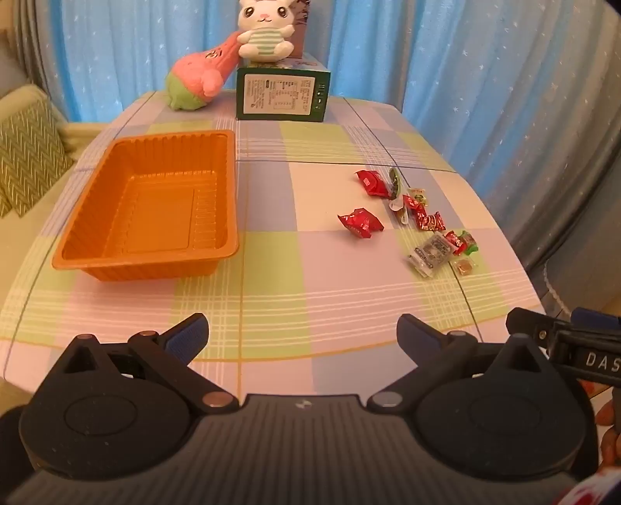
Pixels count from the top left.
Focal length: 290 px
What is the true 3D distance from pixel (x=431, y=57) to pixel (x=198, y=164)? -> Roughly 818mm.
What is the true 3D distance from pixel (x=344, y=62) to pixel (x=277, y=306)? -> Roughly 872mm.
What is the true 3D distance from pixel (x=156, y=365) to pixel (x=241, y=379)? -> Roughly 203mm.
